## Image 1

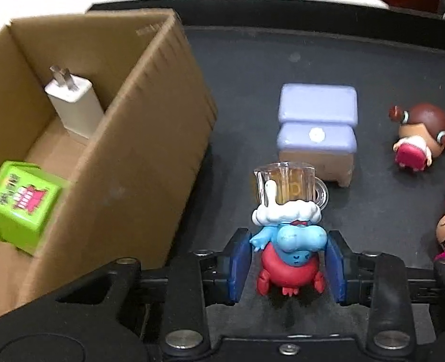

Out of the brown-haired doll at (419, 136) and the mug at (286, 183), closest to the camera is the mug.
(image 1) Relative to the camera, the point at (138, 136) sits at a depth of 5.9 inches.
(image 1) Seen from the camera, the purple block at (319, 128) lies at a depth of 7.0 inches.
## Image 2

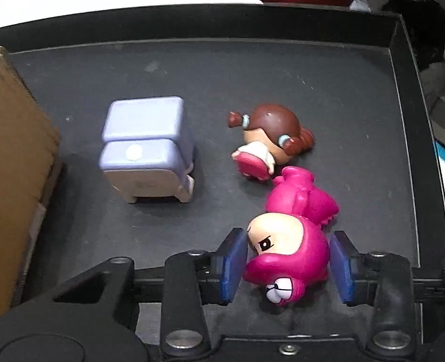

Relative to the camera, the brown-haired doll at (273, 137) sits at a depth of 7.4 inches.
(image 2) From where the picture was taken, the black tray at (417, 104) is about 7.4 inches away.
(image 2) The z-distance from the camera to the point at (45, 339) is 2.2 inches.
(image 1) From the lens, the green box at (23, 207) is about 7.0 inches away.
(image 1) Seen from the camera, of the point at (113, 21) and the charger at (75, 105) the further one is the charger at (75, 105).
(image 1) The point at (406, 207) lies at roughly 7.4 inches from the camera.
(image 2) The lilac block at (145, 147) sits 6.9 inches from the camera.
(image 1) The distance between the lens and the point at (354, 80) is 9.5 inches.
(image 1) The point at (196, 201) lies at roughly 8.6 inches from the camera.
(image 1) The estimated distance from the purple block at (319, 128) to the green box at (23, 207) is 6.7 inches.
